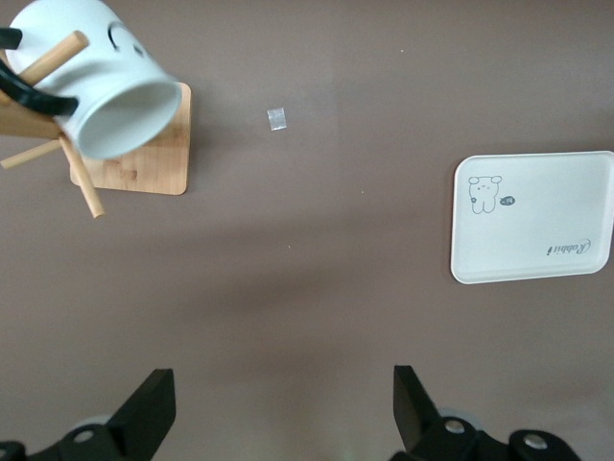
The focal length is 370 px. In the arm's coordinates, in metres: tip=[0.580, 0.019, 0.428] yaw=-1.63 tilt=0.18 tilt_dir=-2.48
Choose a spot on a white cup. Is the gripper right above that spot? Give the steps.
White cup: pixel (99, 122)
Where the gripper would land: (271, 215)
Gap right in the picture ≈ -0.136 m
Gap up in the picture ≈ 0.123 m
Picture right, in the arm's axes = (cos(yaw), sin(yaw)) = (cos(-1.63), sin(-1.63)) = (-0.059, -0.998)
Picture up, in the arm's axes = (-sin(yaw), cos(yaw)) = (0.998, -0.059)
Move = gap right × picture right + gap up × picture up = -0.136 × (-0.059, -0.998) + 0.123 × (0.998, -0.059) = (0.131, 0.128) m
Target = tip + move = (0.580, 0.019) + (0.131, 0.128) = (0.711, 0.147) m
Distance to move = √(0.131² + 0.128²) = 0.183 m
Lined up (within 0.02 m)? 0.183 ≥ 0.02, so no
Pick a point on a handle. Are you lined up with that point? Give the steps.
Handle: pixel (48, 105)
Where the gripper would land: (271, 215)
Gap right in the picture ≈ -0.140 m
Gap up in the picture ≈ 0.129 m
Picture right, in the arm's axes = (cos(yaw), sin(yaw)) = (cos(-1.63), sin(-1.63)) = (-0.059, -0.998)
Picture up, in the arm's axes = (-sin(yaw), cos(yaw)) = (0.998, -0.059)
Move = gap right × picture right + gap up × picture up = -0.140 × (-0.059, -0.998) + 0.129 × (0.998, -0.059) = (0.137, 0.132) m
Target = tip + move = (0.580, 0.019) + (0.137, 0.132) = (0.717, 0.151) m
Distance to move = √(0.137² + 0.132²) = 0.190 m
Lined up (within 0.02 m)? 0.190 ≥ 0.02, so no
